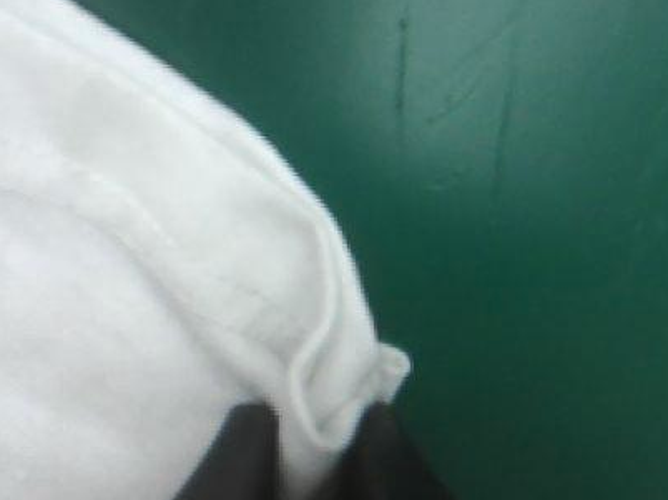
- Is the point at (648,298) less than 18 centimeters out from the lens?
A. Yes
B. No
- A
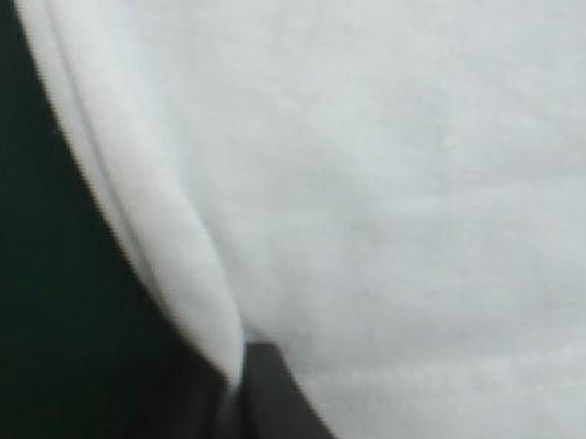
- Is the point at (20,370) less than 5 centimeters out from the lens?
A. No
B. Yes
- A
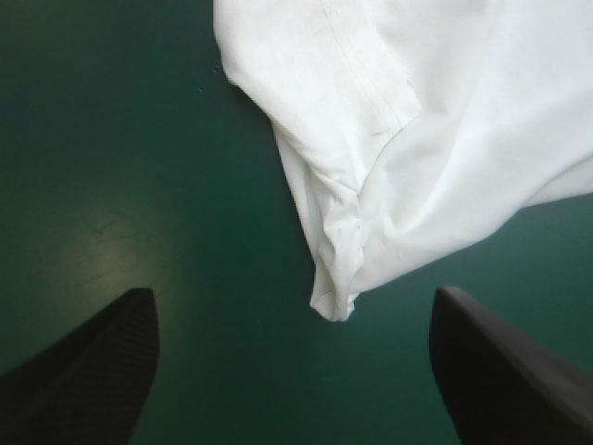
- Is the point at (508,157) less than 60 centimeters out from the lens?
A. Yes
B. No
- A
